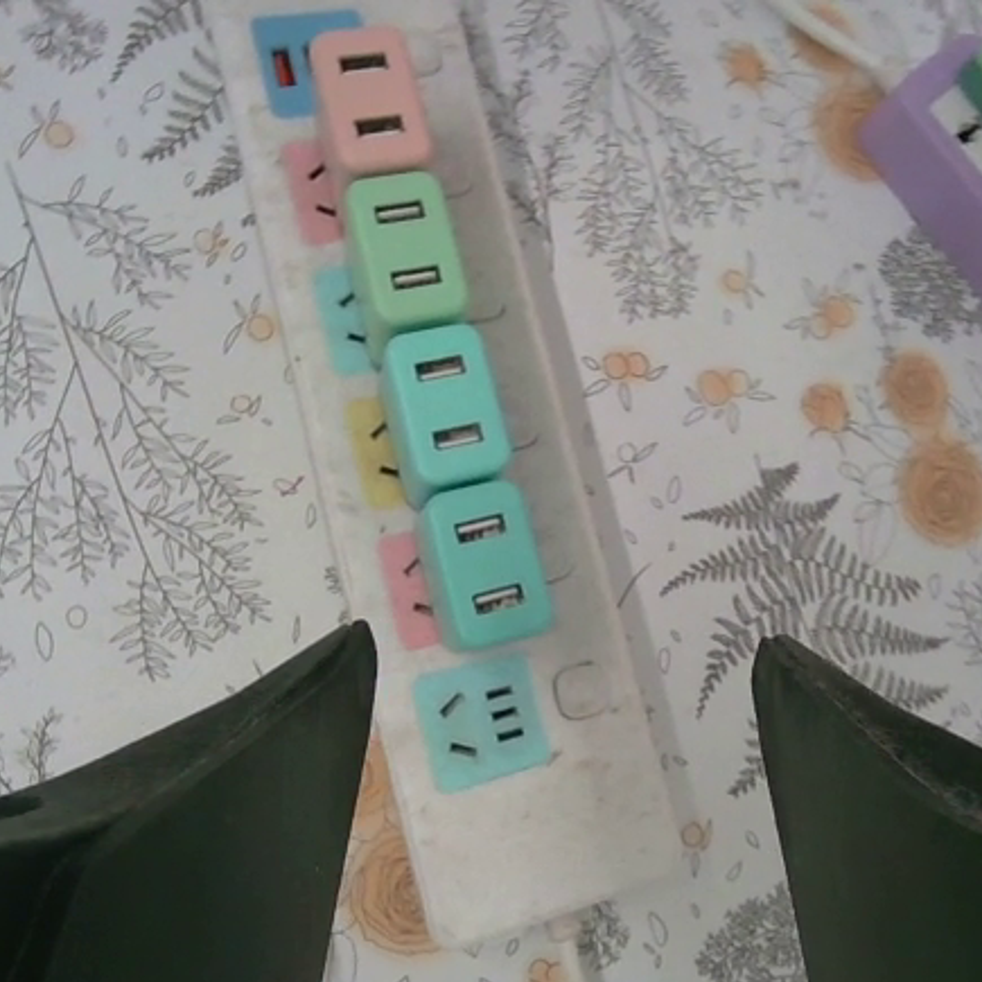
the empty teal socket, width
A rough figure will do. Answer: 3cm
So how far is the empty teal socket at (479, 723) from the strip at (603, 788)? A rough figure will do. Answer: 4cm
